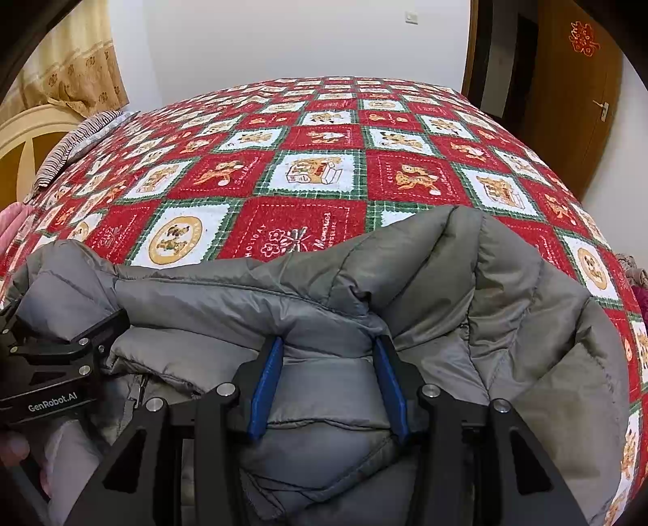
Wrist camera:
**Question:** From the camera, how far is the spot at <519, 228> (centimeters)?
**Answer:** Around 18.6 centimeters.

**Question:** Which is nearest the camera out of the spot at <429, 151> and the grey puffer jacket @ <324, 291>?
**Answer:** The grey puffer jacket @ <324, 291>.

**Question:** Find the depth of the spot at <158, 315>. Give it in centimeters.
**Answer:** Around 11.7 centimeters.

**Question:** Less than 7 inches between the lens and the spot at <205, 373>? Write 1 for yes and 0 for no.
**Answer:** 1

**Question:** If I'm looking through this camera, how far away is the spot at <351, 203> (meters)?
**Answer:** Around 0.203 meters.

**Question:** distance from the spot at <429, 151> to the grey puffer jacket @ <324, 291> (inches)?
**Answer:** Around 10.7 inches.

